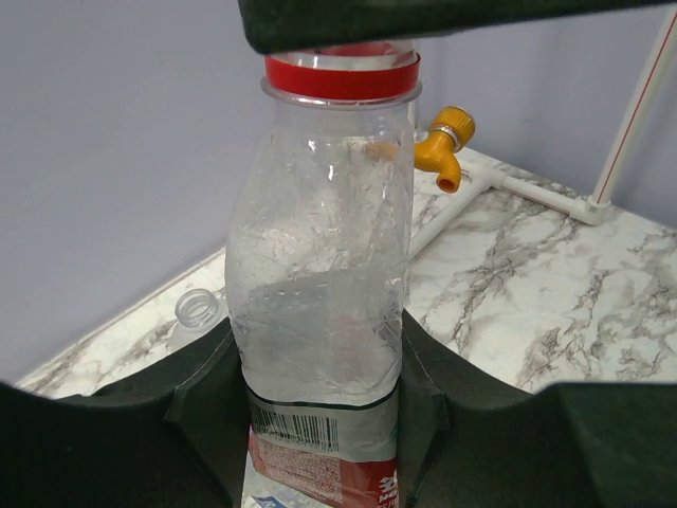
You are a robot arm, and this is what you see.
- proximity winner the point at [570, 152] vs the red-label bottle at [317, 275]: The red-label bottle at [317, 275].
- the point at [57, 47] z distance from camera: 46.1 cm.
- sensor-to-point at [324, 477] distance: 10.5 cm.
